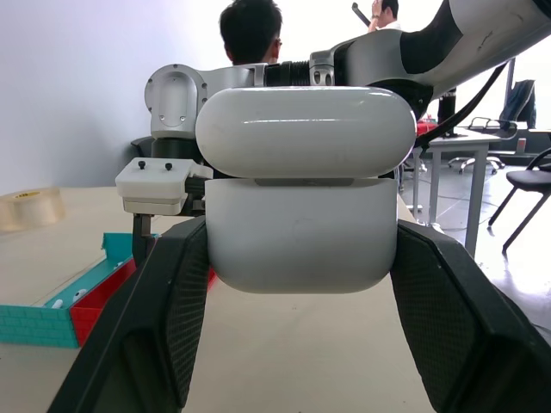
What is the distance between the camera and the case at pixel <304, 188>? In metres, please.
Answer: 0.08 m
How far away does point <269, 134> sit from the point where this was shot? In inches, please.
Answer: 3 in
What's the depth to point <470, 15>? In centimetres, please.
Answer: 23 cm
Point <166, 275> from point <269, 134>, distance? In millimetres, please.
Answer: 37 mm
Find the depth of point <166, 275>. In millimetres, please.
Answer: 66 mm
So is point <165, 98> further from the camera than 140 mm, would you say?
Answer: yep
